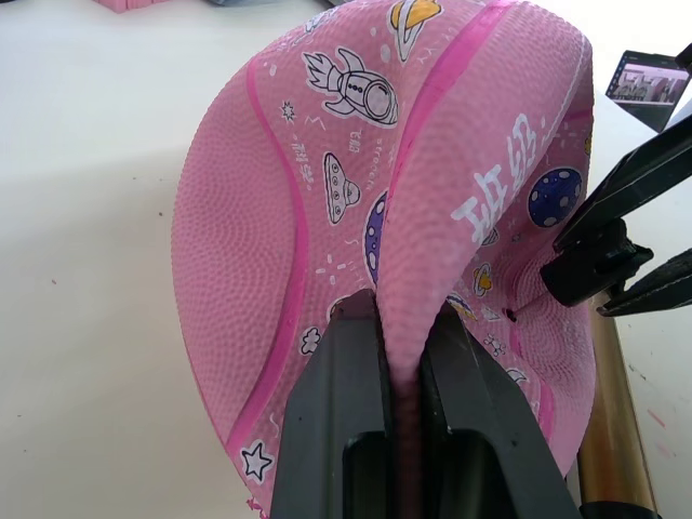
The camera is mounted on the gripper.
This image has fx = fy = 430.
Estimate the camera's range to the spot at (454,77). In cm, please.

7.4 cm

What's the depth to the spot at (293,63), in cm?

11.3 cm

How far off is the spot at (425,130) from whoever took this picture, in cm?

7.2 cm

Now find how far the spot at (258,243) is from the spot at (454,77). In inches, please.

2.8 in

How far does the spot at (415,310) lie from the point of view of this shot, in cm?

6.7 cm

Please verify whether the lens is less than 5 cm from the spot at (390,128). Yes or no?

no

